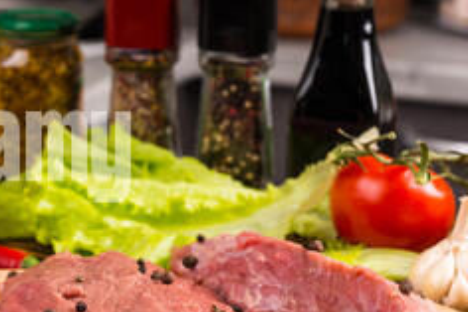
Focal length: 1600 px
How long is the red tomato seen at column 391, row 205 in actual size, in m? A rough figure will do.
about 0.07 metres
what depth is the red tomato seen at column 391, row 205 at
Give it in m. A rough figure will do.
about 0.89 metres
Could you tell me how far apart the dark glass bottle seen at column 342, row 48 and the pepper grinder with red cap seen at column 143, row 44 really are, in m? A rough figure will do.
about 0.12 metres
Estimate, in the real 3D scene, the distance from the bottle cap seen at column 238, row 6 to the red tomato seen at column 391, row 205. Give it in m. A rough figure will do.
about 0.15 metres
